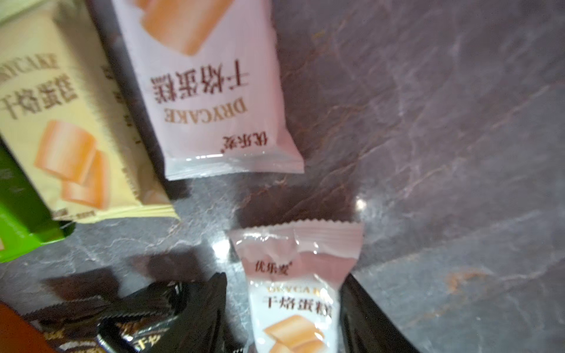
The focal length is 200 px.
TCP to the white packet near (201, 47), side/vertical/depth components, in cm? Just the number. Use signs: + is left and down and forward.
=> [+2.3, -9.3, +0.3]
